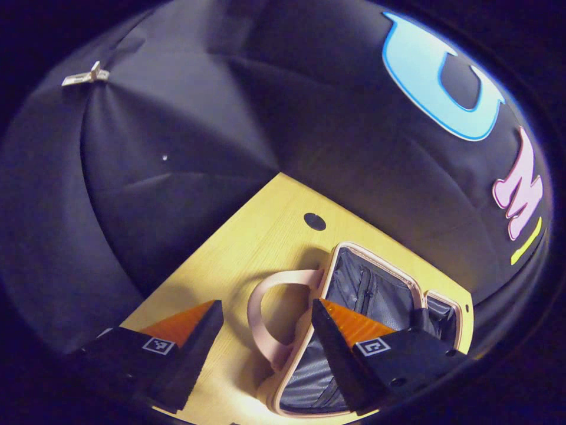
From the lens, the handle at pixel (253, 310) is about 17.4 centimeters away.
The depth gap between pixel (193, 262) and the farther pixel (161, 184) is 15.5 centimeters.
Measured from the camera, pixel (320, 176) sits behind pixel (135, 247) by 13.0 centimeters.
The distance between the lens and pixel (134, 253) is 30.8 centimeters.
Relative to the camera, pixel (239, 104) is deeper than pixel (167, 327) by 25.9 centimeters.
